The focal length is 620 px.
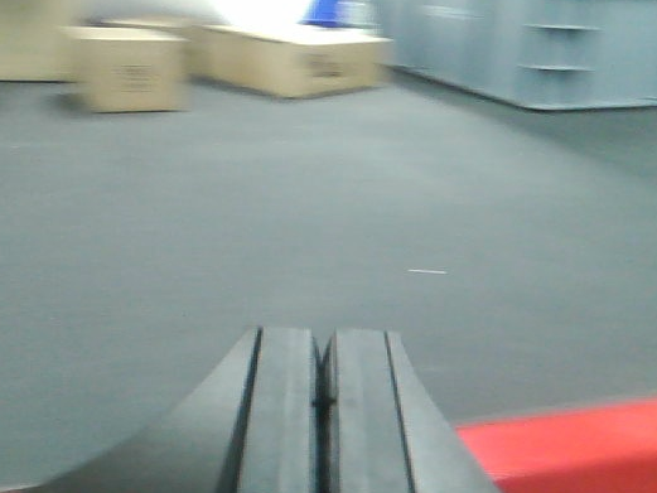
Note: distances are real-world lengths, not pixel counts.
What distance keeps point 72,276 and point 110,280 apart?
25 mm

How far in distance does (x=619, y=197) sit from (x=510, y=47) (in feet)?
1.37

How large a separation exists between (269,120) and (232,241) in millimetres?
396

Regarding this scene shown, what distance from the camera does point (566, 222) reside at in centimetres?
57.6

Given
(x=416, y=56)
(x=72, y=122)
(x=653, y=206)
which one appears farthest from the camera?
(x=416, y=56)

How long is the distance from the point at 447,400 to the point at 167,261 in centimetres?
22.4

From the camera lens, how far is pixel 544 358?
0.37 meters

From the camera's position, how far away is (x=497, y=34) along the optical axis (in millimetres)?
986

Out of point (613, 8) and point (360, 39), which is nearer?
point (613, 8)

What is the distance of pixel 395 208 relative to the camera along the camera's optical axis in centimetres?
57.6

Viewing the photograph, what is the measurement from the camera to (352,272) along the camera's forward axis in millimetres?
452

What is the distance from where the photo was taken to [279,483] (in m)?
0.07

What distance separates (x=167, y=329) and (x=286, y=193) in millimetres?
254

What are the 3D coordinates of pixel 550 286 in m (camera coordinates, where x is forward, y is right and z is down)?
(0.454, 0.159, 0.029)

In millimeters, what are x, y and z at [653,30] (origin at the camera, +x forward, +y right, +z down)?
(1086, 555, -369)

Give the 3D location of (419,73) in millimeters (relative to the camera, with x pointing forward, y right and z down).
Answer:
(1212, 175, -336)

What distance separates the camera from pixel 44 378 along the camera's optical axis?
1.034 feet

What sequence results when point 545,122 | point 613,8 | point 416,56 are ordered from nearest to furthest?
point 613,8 → point 545,122 → point 416,56

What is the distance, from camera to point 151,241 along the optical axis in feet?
1.55

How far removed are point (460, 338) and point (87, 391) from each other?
8.39 inches

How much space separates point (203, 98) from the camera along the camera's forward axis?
36.75 inches

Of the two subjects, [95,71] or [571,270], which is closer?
[571,270]

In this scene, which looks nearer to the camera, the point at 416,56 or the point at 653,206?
the point at 653,206
